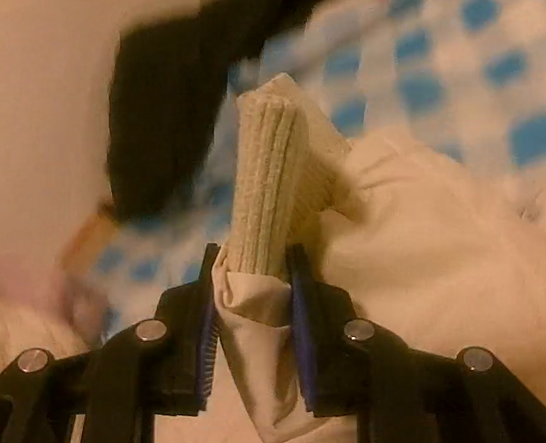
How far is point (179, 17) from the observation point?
771mm

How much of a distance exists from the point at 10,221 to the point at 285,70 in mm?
598

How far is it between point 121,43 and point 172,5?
0.822ft

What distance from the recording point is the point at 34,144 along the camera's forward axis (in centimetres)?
68.6

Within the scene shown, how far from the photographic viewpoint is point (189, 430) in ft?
1.05

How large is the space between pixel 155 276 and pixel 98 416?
1.712ft

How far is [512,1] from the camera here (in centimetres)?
35.3

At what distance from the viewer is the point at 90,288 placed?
501 mm

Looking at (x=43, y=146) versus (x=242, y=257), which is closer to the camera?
(x=242, y=257)

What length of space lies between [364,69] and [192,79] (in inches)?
13.01

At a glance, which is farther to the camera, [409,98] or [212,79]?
[212,79]

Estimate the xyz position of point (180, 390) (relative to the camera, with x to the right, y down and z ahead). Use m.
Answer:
(-0.018, 0.035, 0.072)

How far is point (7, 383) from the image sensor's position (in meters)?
0.06

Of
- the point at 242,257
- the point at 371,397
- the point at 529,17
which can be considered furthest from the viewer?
the point at 529,17

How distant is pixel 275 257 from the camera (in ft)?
0.36

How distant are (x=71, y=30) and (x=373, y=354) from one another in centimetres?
94.0

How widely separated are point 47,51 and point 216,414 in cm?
80.8

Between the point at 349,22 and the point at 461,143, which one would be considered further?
the point at 349,22

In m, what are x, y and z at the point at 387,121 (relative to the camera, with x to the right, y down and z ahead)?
(0.139, -0.116, 0.442)

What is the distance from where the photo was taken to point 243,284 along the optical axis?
4.14 inches

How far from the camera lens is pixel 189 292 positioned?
0.10 metres

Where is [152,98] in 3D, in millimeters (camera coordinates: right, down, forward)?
(-230, -230, 690)

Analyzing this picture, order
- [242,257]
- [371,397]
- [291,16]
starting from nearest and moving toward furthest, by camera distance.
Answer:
[371,397] → [242,257] → [291,16]
